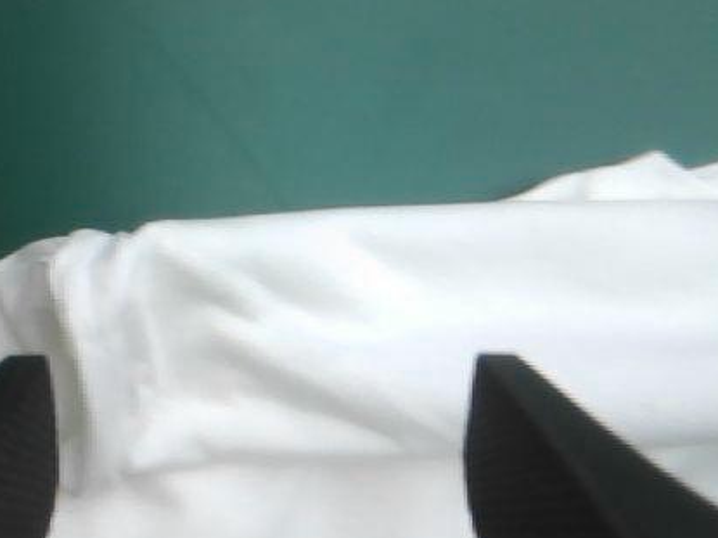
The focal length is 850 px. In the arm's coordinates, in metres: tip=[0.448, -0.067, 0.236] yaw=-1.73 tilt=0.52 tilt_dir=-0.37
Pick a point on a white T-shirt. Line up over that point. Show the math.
White T-shirt: pixel (260, 371)
Where the gripper would land: (209, 358)
Offset right in the image ≈ 0.016 m
Offset up in the image ≈ -0.005 m
Image right, in the arm's axes = (cos(yaw), sin(yaw)) = (cos(-1.73), sin(-1.73)) = (-0.159, -0.987)
Image up, in the arm's axes = (-sin(yaw), cos(yaw)) = (0.987, -0.159)
Move = offset right × image right + offset up × image up = 0.016 × (-0.159, -0.987) + (-0.005) × (0.987, -0.159) = (-0.007, -0.015) m
Goal = tip + move = (0.448, -0.067) + (-0.007, -0.015) = (0.441, -0.082) m
Length of the move = √((-0.007)² + (-0.015)²) = 0.017 m
Lined up before moving (within 0.02 m)? 0.017 < 0.02, so yes
